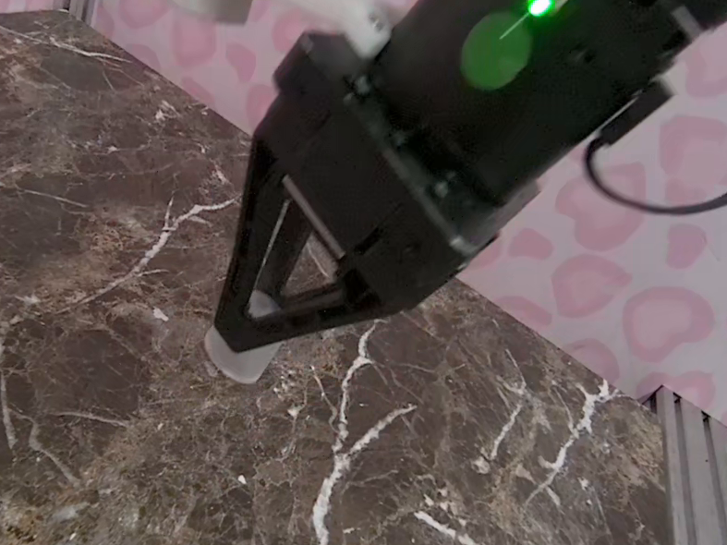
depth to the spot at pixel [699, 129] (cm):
60
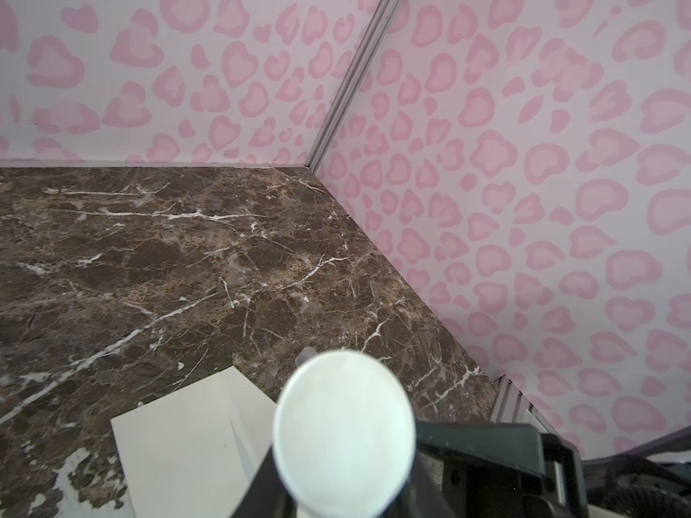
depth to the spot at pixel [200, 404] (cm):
32
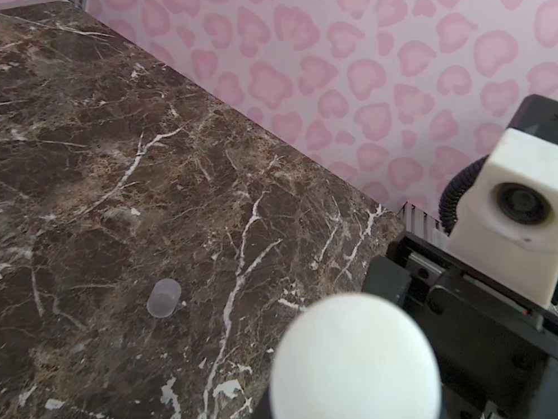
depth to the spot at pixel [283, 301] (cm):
47
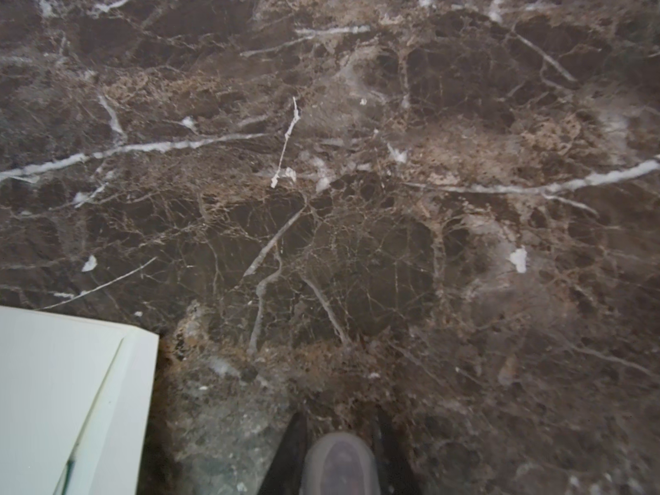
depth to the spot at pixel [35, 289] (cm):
15
